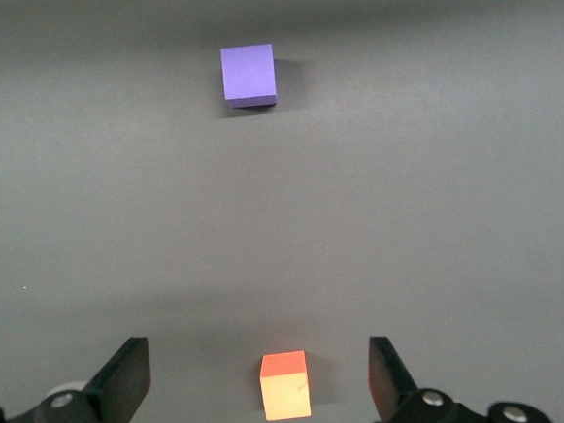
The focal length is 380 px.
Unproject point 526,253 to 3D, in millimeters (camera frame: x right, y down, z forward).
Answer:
(342, 59, 525)

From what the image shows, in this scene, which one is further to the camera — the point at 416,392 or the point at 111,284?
the point at 111,284

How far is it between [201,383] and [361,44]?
53.3cm

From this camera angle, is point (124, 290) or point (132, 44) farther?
point (124, 290)

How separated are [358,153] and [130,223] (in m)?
0.335

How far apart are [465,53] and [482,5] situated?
6.3cm

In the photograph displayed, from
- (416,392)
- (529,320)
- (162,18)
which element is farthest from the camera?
(529,320)

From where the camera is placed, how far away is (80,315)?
0.546m

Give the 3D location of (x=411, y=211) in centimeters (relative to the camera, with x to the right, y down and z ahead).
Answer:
(17.8, 0.1, 52.2)

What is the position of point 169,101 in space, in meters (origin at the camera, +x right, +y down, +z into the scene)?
(-0.154, -0.151, 0.512)

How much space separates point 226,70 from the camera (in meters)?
0.454

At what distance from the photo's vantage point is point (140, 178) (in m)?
0.524

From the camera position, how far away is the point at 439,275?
530mm

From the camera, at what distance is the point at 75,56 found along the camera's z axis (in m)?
0.508

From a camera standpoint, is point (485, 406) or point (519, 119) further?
point (485, 406)

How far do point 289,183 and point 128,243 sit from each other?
245 mm

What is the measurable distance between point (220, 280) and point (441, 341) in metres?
0.330

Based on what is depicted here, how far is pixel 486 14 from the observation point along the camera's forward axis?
19.46 inches

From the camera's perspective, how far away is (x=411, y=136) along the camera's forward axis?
51.2cm

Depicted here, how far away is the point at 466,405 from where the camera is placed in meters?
0.549

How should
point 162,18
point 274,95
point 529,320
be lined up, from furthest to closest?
point 529,320
point 162,18
point 274,95

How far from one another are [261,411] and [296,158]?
38.0cm

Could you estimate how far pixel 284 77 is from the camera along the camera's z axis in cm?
50.6
